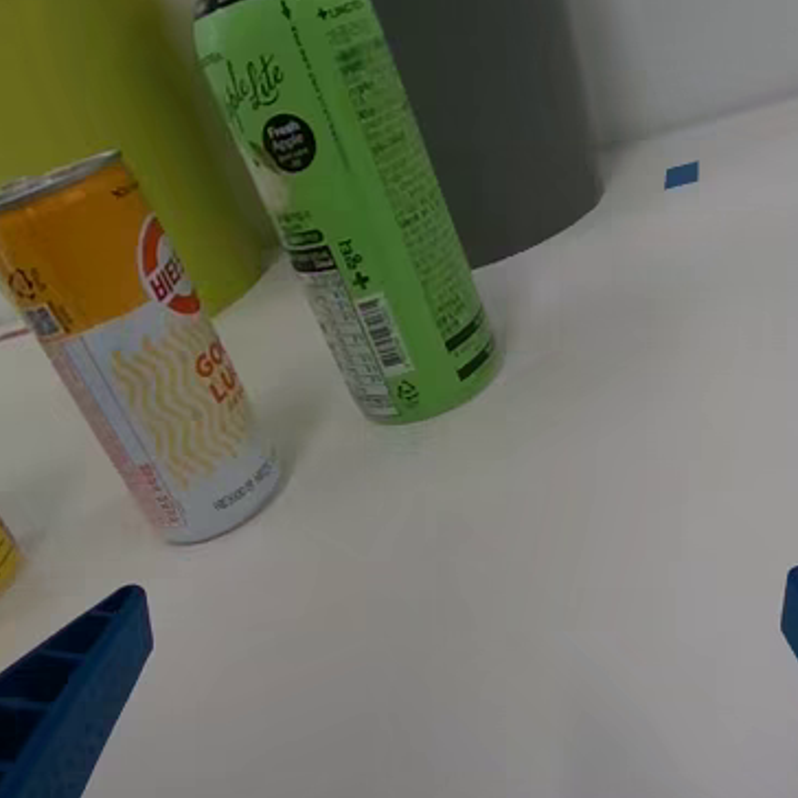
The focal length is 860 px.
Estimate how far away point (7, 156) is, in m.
0.489
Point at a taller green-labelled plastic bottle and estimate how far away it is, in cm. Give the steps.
Position in the image: (297, 60)
Edge pixels: (248, 162), (404, 97)
Size in the image = sqrt((404 - 248)^2 + (162 - 97)^2) = 169 px
Physical size ≈ 5.9 cm
Depth = focal length * physical size / size in the image = 860 * 5.9 / 169 = 30.0 cm
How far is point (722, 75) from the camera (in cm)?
57.3
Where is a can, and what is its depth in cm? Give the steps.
Position in the image: (104, 290)
Edge pixels: (67, 387), (201, 309)
Size in the image = sqrt((201 - 67)^2 + (387 - 309)^2) = 155 px
Physical size ≈ 5.1 cm
Depth = focal length * physical size / size in the image = 860 * 5.1 / 155 = 28.3 cm
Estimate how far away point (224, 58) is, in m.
0.282
